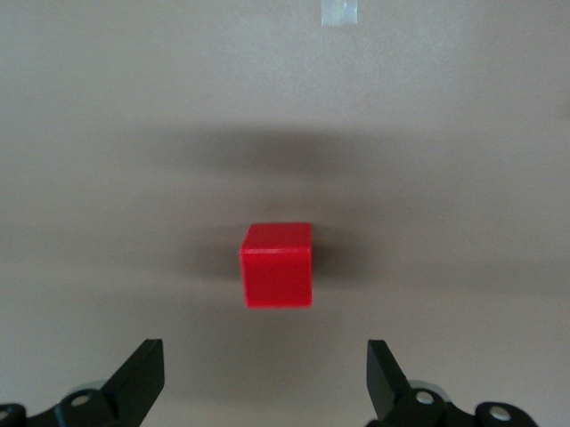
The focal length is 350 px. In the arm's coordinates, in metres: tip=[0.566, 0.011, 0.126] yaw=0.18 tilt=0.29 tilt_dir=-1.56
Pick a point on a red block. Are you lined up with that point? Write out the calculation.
Red block: at (276, 249)
Going straight down, the gripper lands at: (278, 266)
Error right in the image ≈ -0.001 m
Error up in the image ≈ 0.011 m
Image right, in the arm's axes = (cos(yaw), sin(yaw)) = (cos(0.18), sin(0.18)) = (0.984, 0.179)
Image up, in the arm's axes = (-sin(yaw), cos(yaw)) = (-0.179, 0.984)
Move = error right × image right + error up × image up = -0.001 × (0.984, 0.179) + 0.011 × (-0.179, 0.984) = (-0.003, 0.011) m
New position = tip + move = (0.566, 0.011) + (-0.003, 0.011) = (0.563, 0.022) m
Distance to move = √((-0.003)² + 0.011²) = 0.011 m
Lined up (within 0.02 m)? 0.011 < 0.02, so yes
